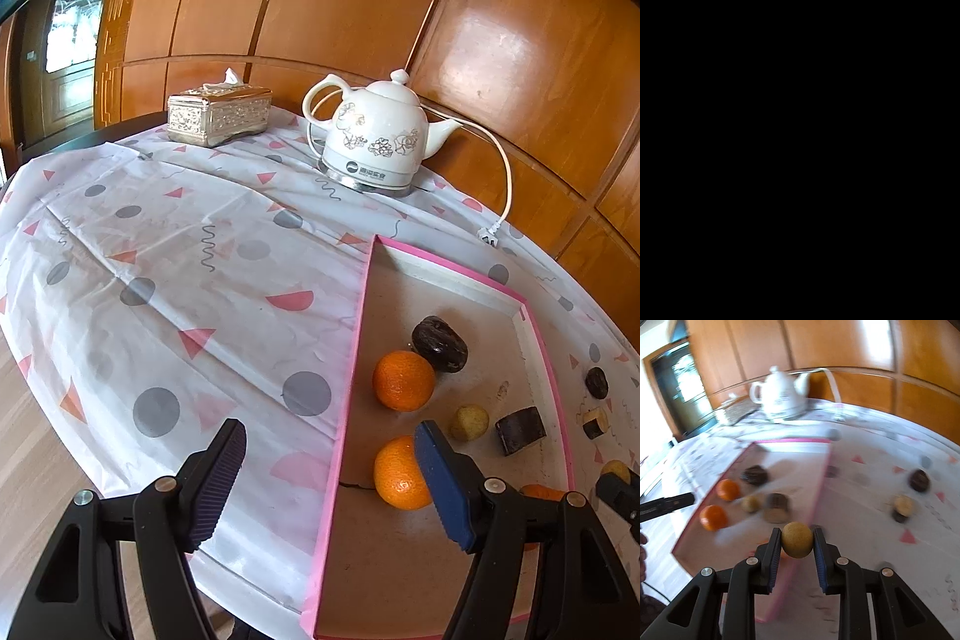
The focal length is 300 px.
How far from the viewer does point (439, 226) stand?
35.8 cm

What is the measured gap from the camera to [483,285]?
28.1 centimetres

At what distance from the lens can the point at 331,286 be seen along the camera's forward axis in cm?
25.6

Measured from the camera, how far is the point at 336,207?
33.7 centimetres

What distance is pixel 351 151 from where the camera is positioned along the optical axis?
375 mm

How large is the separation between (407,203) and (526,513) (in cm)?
43.6

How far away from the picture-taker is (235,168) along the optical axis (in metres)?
0.378

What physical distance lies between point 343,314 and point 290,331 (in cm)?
4.7

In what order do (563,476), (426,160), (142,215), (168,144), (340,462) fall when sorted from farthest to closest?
(426,160) → (168,144) → (142,215) → (563,476) → (340,462)

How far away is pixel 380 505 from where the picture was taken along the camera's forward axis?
0.144 metres

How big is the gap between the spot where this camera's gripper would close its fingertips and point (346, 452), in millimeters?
48

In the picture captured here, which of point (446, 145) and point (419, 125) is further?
point (446, 145)

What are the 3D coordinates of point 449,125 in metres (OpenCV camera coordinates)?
(0.188, -0.293, 0.352)

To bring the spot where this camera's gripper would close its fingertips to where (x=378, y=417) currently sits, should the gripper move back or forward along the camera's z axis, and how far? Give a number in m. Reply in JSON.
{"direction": "forward", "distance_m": 0.054}

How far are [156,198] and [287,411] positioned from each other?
0.295m

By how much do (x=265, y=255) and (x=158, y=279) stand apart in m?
0.097

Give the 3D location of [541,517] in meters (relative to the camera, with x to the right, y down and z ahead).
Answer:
(0.060, 0.052, 0.052)

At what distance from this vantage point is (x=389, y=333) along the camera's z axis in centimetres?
23.0

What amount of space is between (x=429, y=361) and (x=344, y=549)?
0.136 meters

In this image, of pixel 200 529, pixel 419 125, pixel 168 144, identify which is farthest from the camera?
pixel 168 144

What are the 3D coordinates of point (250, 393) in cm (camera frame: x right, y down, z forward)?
(-4.2, 4.4, 17.4)

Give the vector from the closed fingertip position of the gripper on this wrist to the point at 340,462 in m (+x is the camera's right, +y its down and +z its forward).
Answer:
(0.005, 0.021, 0.002)

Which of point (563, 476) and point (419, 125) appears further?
point (419, 125)

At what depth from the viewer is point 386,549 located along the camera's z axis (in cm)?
12.7

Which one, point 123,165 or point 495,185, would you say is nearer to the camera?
point 123,165

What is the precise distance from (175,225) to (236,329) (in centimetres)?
15.2

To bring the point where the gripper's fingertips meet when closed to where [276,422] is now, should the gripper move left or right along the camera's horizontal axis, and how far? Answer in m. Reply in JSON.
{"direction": "left", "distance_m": 0.029}
